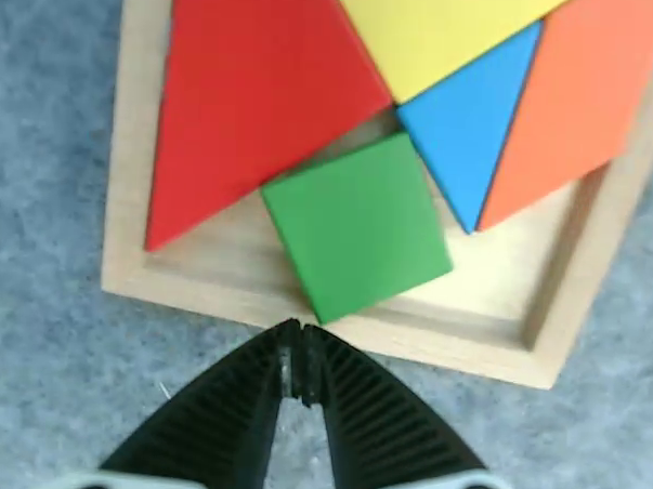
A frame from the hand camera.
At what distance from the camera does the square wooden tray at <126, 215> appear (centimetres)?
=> 11.8
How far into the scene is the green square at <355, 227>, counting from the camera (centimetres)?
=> 11.3
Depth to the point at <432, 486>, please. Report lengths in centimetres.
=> 7.6
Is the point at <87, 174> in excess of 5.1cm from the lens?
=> yes
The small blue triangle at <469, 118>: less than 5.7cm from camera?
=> no
